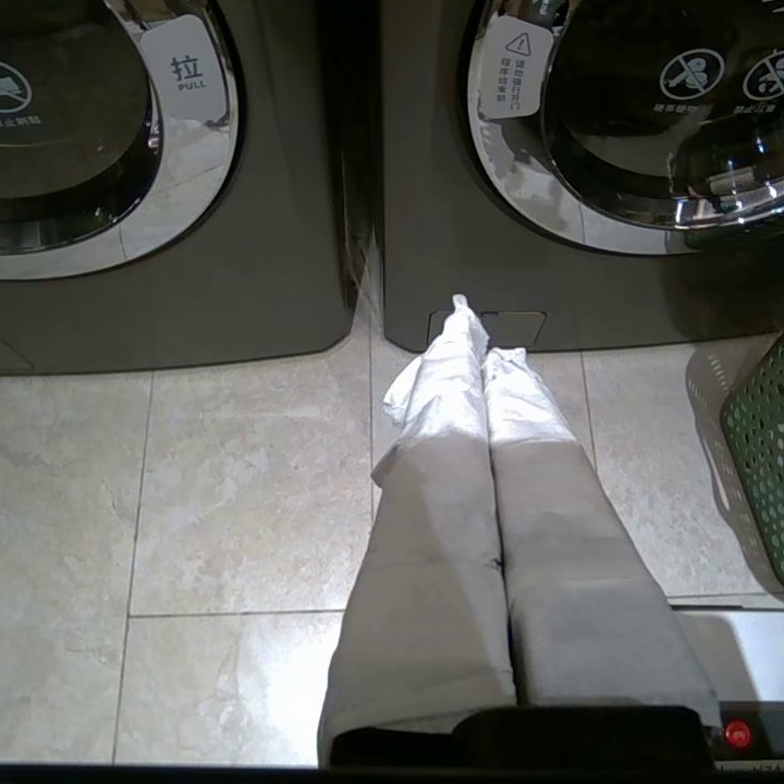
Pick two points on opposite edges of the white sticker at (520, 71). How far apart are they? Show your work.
Physical size ≈ 5.3 cm
Endpoints: (481, 64), (543, 76)
Size in the image = √((543 - 481)² + (76 - 64)²) = 63 px
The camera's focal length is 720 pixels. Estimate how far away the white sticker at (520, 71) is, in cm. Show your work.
Depth = focal length · physical size / size in the image = 720 · 5.3 / 63 = 60.6 cm
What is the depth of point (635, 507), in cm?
105.9
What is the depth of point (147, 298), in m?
0.907
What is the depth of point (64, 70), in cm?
57.6
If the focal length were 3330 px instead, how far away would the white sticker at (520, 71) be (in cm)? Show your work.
Depth = focal length · physical size / size in the image = 3330 · 5.3 / 63 = 280.1 cm
